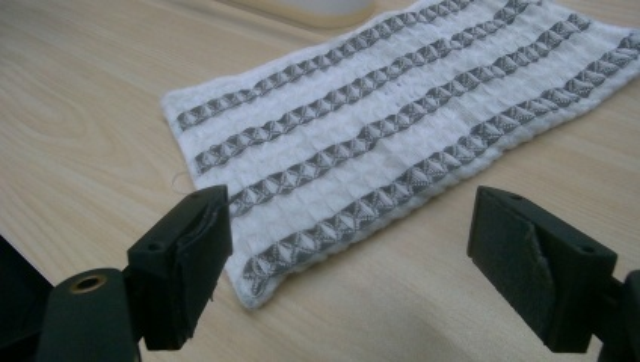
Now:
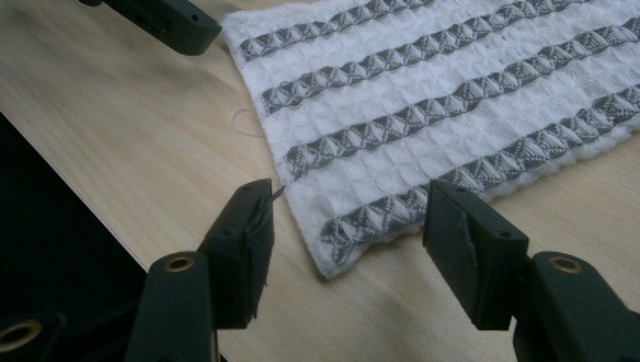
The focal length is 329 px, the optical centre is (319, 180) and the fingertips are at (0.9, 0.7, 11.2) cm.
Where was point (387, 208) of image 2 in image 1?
[295, 242]
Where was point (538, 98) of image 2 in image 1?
[426, 132]
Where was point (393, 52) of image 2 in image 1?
[306, 107]
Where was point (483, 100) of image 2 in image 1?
[380, 139]
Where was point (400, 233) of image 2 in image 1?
[308, 262]
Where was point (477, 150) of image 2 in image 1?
[375, 182]
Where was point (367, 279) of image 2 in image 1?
[285, 306]
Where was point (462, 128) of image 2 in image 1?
[363, 166]
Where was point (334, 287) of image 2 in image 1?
[258, 317]
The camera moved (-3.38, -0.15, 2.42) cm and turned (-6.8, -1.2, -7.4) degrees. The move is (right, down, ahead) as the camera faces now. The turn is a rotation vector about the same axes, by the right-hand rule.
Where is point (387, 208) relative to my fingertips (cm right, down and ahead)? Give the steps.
Match in image 1: (295, 242)
Lens distortion: small
Corrected for the turn = (295, 242) rotated by (6.8, 1.2, 7.4) degrees = (297, 199)
Parallax in x = 297 - 387 = -90 px
Pixels from centre = 297 - 319 = -22 px
Depth = (focal length * move right - pixels from centre * move ahead) / parallax = (329 * (-3.38) - (-22) * 2.42) / (-90) = (-1112.02 - (-53.24)) / (-90) = -1058.78 / (-90) = 11.8 cm
Right of the camera = (x - centre x) * depth / focal length = (387 - 319) * 11.8 / 329 = 2.4 cm
Down from the camera = (y - centre y) * depth / focal length = (208 - 180) * 11.8 / 329 = 1.0 cm
From the fingertips = (right, down, depth) - fingertips = (2.4, 1.0, 11.8) - (0.9, 0.7, 11.2) = (1.5, 0.3, 0.6) cm
If I closed now, would that point be between the fingertips? yes
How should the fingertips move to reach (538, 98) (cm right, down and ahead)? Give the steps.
Match in image 1: (426, 132)
Lens distortion: small
Corrected for the turn = (426, 132) rotated by (6.8, 1.2, 7.4) degrees = (444, 106)
Parallax in x = 444 - 538 = -94 px
Pixels from centre = 444 - 319 = 125 px
Depth = (focal length * move right - pixels from centre * move ahead) / parallax = (329 * (-3.38) - 125 * 2.42) / (-94) = (-1112.02 - 302.5) / (-94) = -1414.52 / (-94) = 15.0 cm
Right of the camera = (x - centre x) * depth / focal length = (538 - 319) * 15.0 / 329 = 10.0 cm
Down from the camera = (y - centre y) * depth / focal length = (98 - 180) * 15.0 / 329 = -3.7 cm
From the fingertips = (right, down, depth) - fingertips = (10.0, -3.7, 15.0) - (0.9, 0.7, 11.2) = (9.1, -4.4, 3.8) cm
If I closed now, would that point be between the fingertips? no
